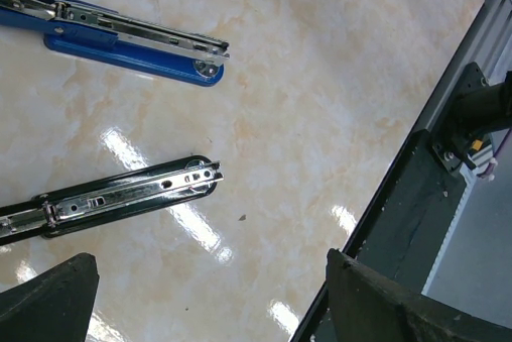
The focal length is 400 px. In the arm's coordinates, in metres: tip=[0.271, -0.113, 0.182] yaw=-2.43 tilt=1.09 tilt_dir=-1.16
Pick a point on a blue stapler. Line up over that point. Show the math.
Blue stapler: pixel (82, 29)
Where the gripper would land: (103, 265)
Error right in the image ≈ -0.029 m
Error up in the image ≈ 0.166 m
Image right, in the arm's axes = (cos(yaw), sin(yaw)) = (cos(-2.43), sin(-2.43)) = (-0.757, -0.653)
Image up, in the arm's axes = (-sin(yaw), cos(yaw)) = (0.653, -0.757)
Move = error right × image right + error up × image up = -0.029 × (-0.757, -0.653) + 0.166 × (0.653, -0.757) = (0.130, -0.107) m
Target = tip + move = (0.271, -0.113) + (0.130, -0.107) = (0.401, -0.220) m
Length of the move = √(0.130² + (-0.107)²) = 0.168 m
Already lined up (within 0.02 m)? 0.168 ≥ 0.02, so no
